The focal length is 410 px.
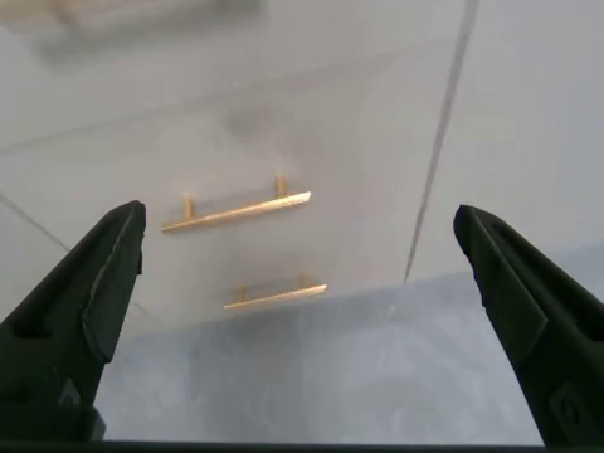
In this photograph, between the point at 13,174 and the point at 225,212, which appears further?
the point at 225,212

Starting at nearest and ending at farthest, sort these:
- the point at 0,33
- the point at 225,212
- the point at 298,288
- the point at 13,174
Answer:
the point at 0,33 < the point at 13,174 < the point at 225,212 < the point at 298,288

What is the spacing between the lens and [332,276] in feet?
2.112

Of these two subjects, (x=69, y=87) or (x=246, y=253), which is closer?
(x=69, y=87)

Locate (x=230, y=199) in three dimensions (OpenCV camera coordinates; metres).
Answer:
(-0.076, -0.029, 0.431)

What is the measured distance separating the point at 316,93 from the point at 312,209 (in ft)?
0.537

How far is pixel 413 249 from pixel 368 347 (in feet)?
0.802

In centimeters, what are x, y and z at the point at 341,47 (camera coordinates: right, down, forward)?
(2.9, -13.7, 31.6)

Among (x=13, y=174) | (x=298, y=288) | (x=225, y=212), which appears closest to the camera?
(x=13, y=174)

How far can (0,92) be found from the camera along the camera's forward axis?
274 mm

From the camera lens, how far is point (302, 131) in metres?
0.378

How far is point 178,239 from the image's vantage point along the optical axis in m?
0.468

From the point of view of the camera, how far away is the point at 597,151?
20.41 inches

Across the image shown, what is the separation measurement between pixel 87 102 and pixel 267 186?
0.189 m

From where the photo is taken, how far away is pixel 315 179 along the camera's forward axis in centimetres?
44.0

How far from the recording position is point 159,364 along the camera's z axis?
0.826m

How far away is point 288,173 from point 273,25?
0.520 ft

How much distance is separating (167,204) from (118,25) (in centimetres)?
19.1

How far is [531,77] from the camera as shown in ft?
1.281

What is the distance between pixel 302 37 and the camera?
300 mm

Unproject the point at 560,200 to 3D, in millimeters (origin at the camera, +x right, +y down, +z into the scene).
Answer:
(364, -37, 607)

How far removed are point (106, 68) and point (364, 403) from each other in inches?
26.23

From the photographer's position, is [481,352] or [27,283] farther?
[481,352]
